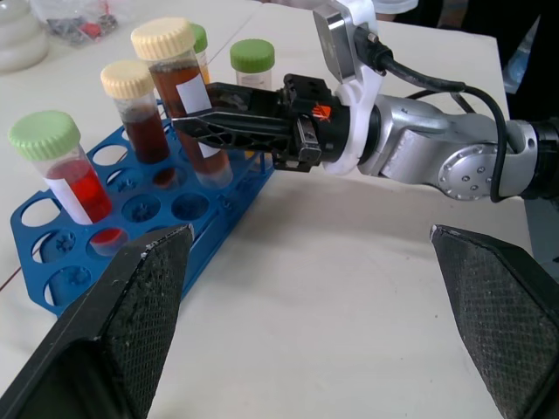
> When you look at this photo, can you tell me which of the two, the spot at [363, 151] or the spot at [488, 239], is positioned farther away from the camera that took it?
Between the spot at [363, 151] and the spot at [488, 239], the greater distance from the camera belongs to the spot at [363, 151].
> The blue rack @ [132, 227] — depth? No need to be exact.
From the look of it, the blue rack @ [132, 227] is 24 cm from the camera.
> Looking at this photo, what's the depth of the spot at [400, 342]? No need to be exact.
The spot at [400, 342] is at a depth of 24 cm.
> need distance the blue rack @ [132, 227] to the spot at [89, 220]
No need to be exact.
distance from the blue rack @ [132, 227] to the spot at [89, 220] is roughly 3 cm
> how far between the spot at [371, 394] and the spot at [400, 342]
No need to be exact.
The spot at [400, 342] lies at a distance from the spot at [371, 394] of about 4 cm.
